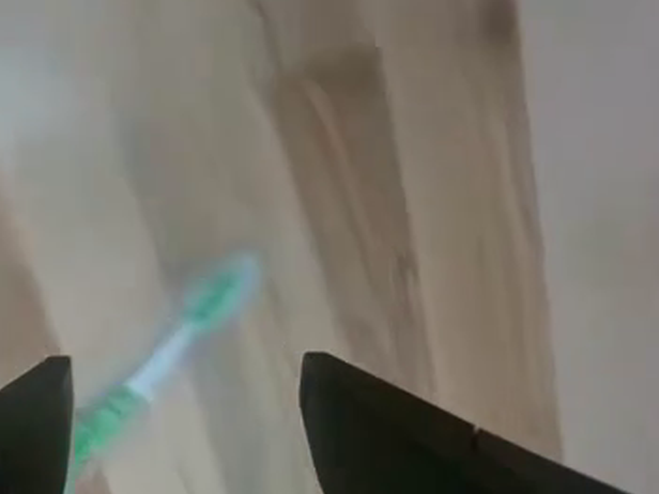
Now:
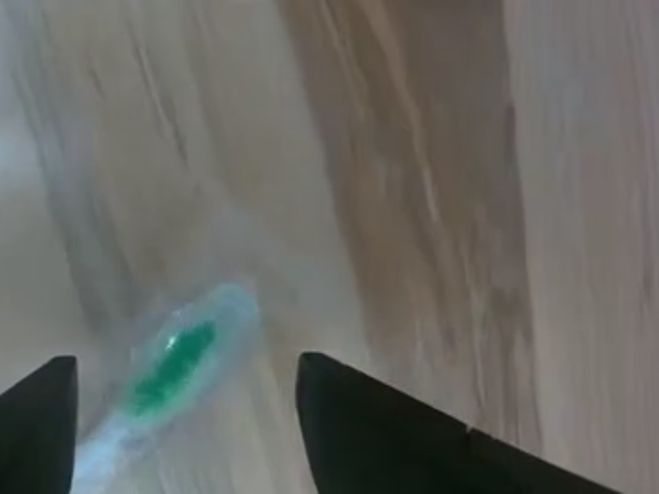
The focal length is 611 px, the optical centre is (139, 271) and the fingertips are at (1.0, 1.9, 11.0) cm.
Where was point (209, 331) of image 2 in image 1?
[231, 280]
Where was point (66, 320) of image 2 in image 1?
[149, 270]
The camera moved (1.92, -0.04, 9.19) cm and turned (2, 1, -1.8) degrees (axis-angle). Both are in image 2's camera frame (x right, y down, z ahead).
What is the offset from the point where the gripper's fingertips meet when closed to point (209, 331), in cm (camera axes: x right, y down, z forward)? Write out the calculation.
Match in image 1: (231, 280)
Lens distortion: small
Without the rotation = (231, 280) rotated by (-2, -1, 1.8) degrees = (220, 304)
Disparity in y = 304 - 331 = -27 px
Pixels from centre = 304 - 271 = 33 px
Depth = (focal length * move down - pixels from centre * move ahead) / disparity = (611 * (-0.04) - 33 * 9.19) / (-27) = (-24.44 - 303.27) / (-27) = -327.71 / (-27) = 12.1 cm
Right of the camera = (x - centre x) * depth / focal length = (209 - 139) * 12.1 / 611 = 1.4 cm
Down from the camera = (y - centre y) * depth / focal length = (331 - 271) * 12.1 / 611 = 1.2 cm
Offset = (right, down, depth) - fingertips = (1.4, 1.2, 12.1) - (1.0, 1.9, 11.0) = (0.4, -0.7, 1.1) cm
Between the fingers? maybe
